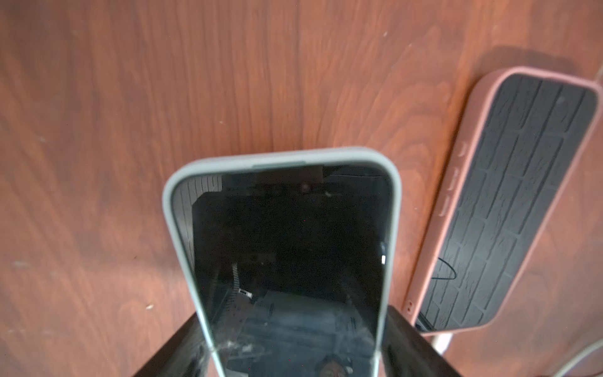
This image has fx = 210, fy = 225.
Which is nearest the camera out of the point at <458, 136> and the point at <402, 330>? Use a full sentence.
Checking the point at <458, 136> against the point at <402, 330>, the one with less depth is the point at <402, 330>.
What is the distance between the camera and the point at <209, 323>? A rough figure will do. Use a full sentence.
The point at <209, 323> is at a depth of 0.08m.
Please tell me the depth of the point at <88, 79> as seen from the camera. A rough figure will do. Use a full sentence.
Measured from the camera, the point at <88, 79> is 0.07m away.
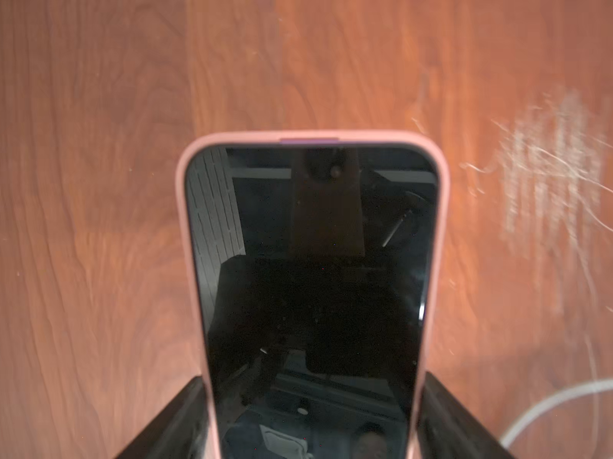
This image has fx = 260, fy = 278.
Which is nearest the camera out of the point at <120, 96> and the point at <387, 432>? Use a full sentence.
Checking the point at <120, 96> against the point at <387, 432>, the one with less depth is the point at <387, 432>.
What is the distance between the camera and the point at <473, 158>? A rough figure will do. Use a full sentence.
The point at <473, 158> is at a depth of 0.20m.
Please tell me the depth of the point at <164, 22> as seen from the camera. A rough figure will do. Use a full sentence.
Measured from the camera, the point at <164, 22> is 0.17m away.
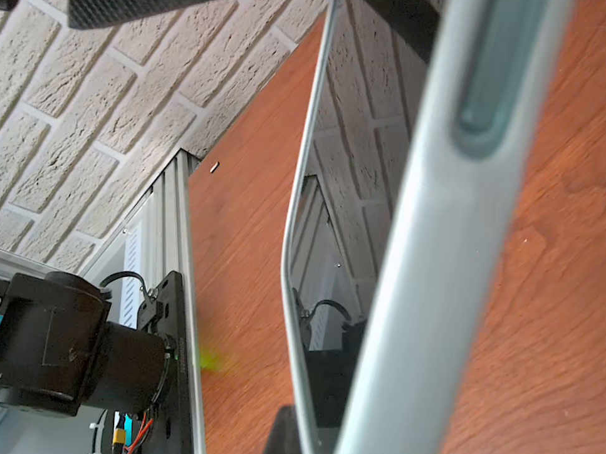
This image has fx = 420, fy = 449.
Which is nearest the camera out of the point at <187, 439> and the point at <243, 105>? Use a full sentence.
Checking the point at <187, 439> against the point at <243, 105>, the one with less depth is the point at <187, 439>.
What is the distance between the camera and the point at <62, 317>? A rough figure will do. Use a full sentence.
The point at <62, 317> is at a depth of 0.33m.
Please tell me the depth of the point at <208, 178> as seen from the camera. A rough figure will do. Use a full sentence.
Measured from the camera, the point at <208, 178> is 0.52m away.
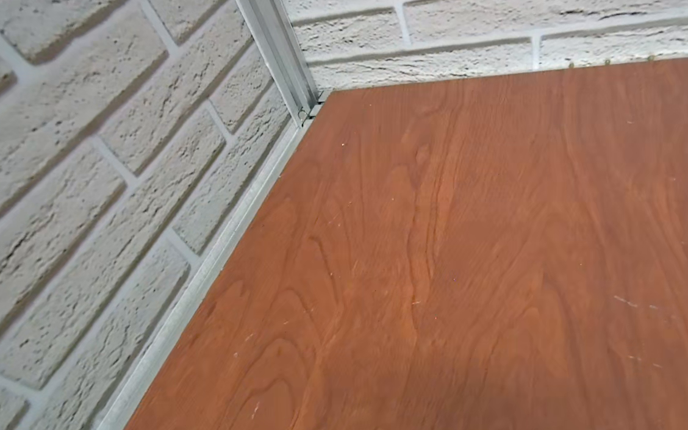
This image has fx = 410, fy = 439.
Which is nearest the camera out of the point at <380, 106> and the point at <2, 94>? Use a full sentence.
Checking the point at <380, 106> against the point at <2, 94>, the one with less depth is the point at <2, 94>.
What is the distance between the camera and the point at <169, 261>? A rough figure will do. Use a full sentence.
The point at <169, 261> is at a depth of 0.39m.
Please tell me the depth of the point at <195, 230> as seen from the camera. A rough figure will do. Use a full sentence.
Measured from the camera, the point at <195, 230> is 0.42m away.
